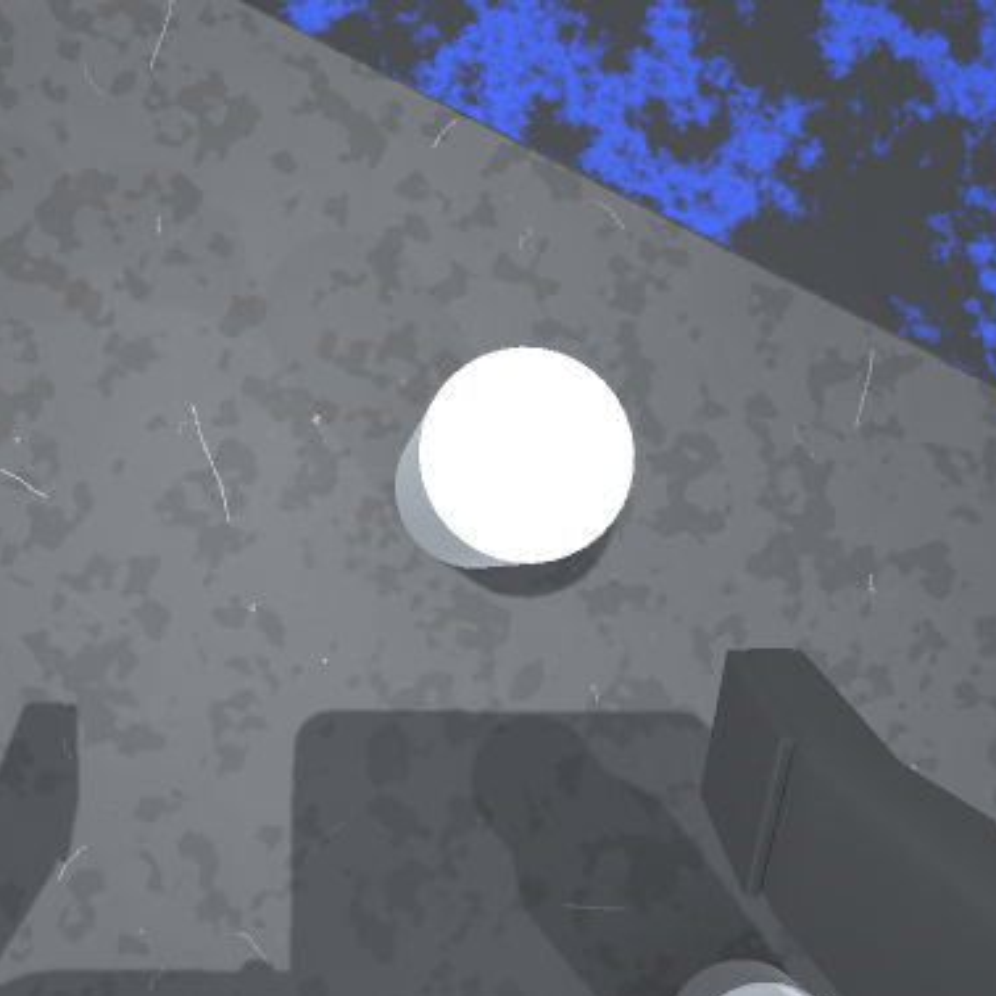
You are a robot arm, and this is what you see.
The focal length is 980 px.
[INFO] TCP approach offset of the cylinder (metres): 0.087
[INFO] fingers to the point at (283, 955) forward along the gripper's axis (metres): 0.090
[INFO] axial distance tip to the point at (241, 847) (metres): 0.103
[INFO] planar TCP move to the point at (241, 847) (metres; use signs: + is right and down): (-0.026, 0.117)
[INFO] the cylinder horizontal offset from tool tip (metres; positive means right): 0.038
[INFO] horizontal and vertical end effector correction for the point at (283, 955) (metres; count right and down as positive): (-0.015, 0.141)
